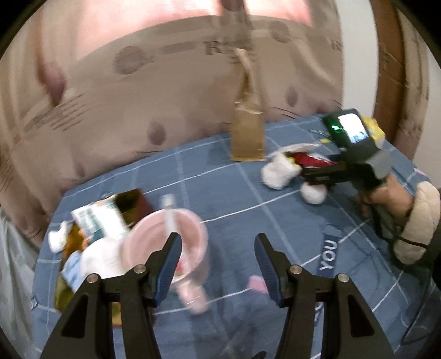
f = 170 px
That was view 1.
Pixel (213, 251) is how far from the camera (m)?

Seen from the camera, pixel (213, 251) lies at a depth of 0.229m.

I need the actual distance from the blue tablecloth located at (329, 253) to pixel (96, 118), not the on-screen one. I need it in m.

The distance separating the blue tablecloth located at (329, 253) and pixel (96, 118) is roughly 0.577m.

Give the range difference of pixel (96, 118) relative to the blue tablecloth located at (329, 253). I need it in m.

Compared with the blue tablecloth located at (329, 253), pixel (96, 118) is farther from the lens by 0.148m.

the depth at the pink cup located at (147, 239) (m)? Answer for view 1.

From where the picture was taken, the pink cup located at (147, 239) is about 0.195m away.

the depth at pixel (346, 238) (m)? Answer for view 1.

Pixel (346, 238) appears at a camera distance of 0.196m.

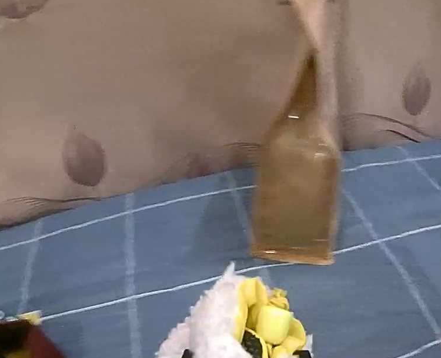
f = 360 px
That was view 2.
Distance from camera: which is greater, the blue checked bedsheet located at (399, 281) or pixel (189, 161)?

Of the blue checked bedsheet located at (399, 281) and pixel (189, 161), the one with the larger depth is pixel (189, 161).

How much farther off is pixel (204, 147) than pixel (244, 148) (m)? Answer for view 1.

Depth-wise, pixel (204, 147) exceeds pixel (244, 148) by 0.088m.

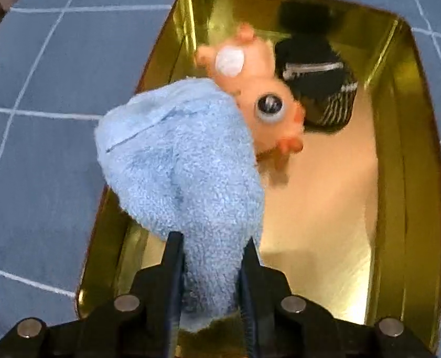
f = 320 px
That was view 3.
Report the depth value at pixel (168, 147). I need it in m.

Looking through the camera, pixel (168, 147) is about 0.131m away.

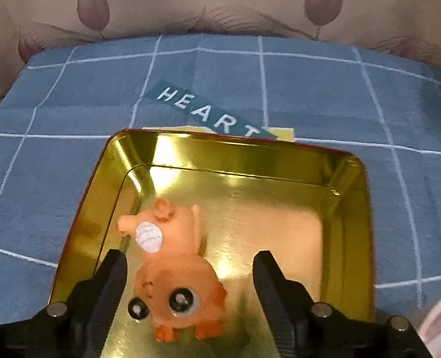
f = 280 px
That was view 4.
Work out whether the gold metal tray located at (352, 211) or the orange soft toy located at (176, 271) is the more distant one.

From the camera's viewpoint, the farther of the gold metal tray located at (352, 211) and the orange soft toy located at (176, 271) is the gold metal tray.

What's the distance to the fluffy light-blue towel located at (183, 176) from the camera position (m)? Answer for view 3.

The z-distance from the camera to the fluffy light-blue towel located at (183, 176) is 0.126m.

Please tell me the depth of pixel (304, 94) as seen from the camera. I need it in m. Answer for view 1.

The depth at pixel (304, 94) is 0.457m.

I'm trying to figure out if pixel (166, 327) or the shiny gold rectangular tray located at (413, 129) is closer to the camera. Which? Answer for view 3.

Of pixel (166, 327) and the shiny gold rectangular tray located at (413, 129), the camera is closer to pixel (166, 327).

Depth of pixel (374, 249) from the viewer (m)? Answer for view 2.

Pixel (374, 249) sits 0.327m from the camera.

